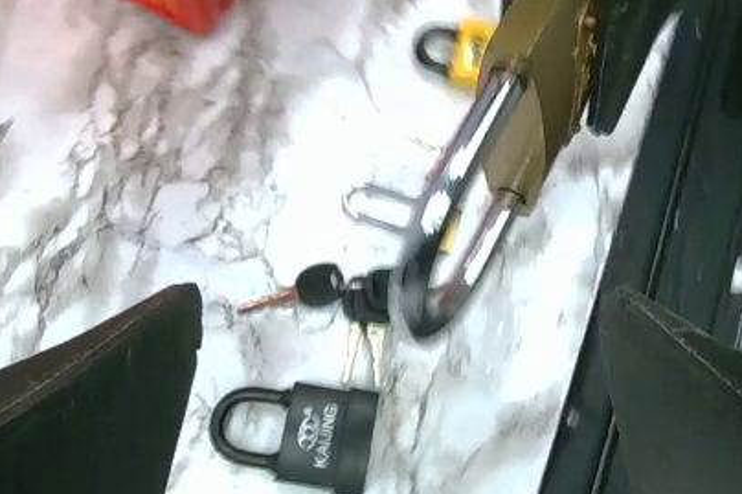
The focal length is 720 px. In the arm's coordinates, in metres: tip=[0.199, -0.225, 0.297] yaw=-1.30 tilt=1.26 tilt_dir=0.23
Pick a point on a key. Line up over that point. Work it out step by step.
Key: at (320, 285)
Spot straight below the gripper: (398, 303)
Gap right in the image ≈ -0.021 m
Gap up in the image ≈ 0.080 m
Image right, in the arm's axes = (cos(yaw), sin(yaw)) = (cos(-1.30), sin(-1.30)) = (0.267, -0.964)
Image up, in the arm's axes = (-sin(yaw), cos(yaw)) = (0.964, 0.267)
Move = gap right · image right + gap up · image up = -0.021 · (0.267, -0.964) + 0.080 · (0.964, 0.267) = (0.072, 0.042) m
Goal = tip + move = (0.199, -0.225) + (0.072, 0.042) = (0.271, -0.183) m
Distance to move = √(0.072² + 0.042²) = 0.083 m
Lined up before moving (within 0.02 m)? 0.083 ≥ 0.02, so no
